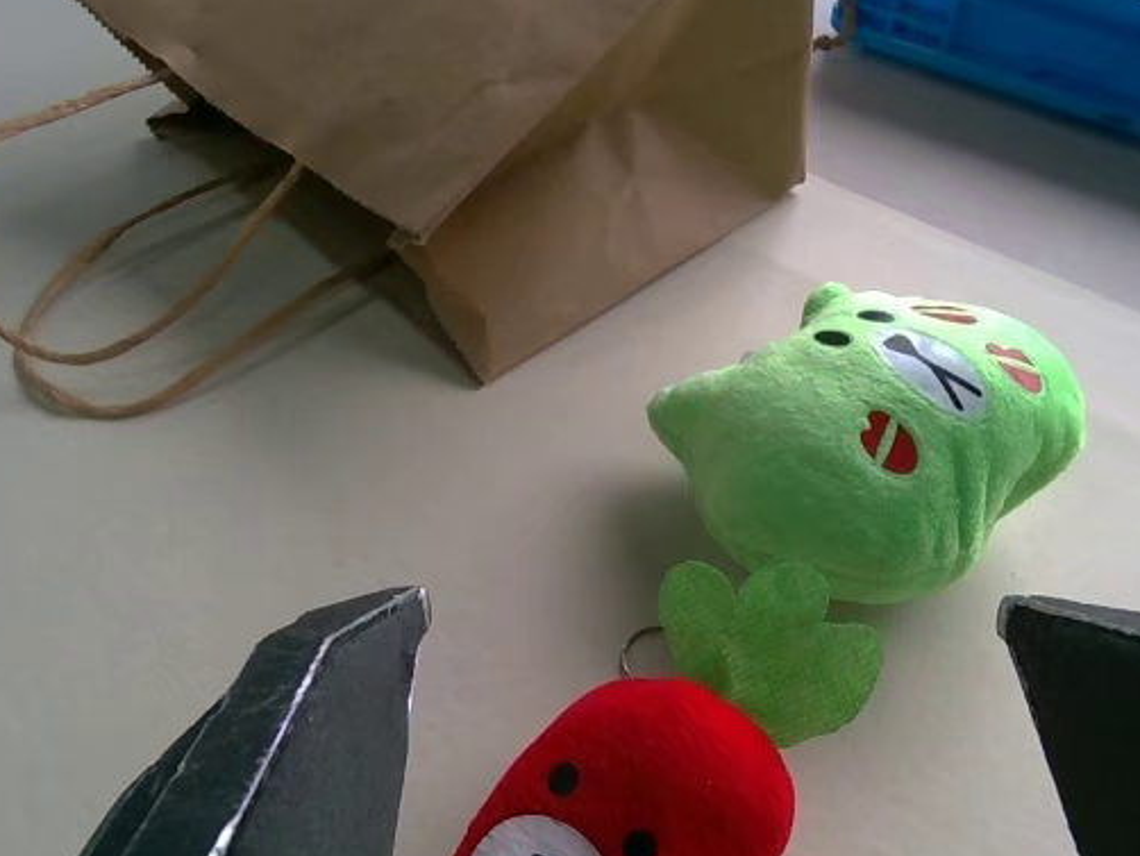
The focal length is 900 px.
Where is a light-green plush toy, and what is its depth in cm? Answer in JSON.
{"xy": [864, 450], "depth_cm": 18.6}
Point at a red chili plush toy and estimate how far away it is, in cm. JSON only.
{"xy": [636, 825], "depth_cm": 15.1}
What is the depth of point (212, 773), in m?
0.064
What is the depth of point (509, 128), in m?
0.232
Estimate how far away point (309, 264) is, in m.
0.293
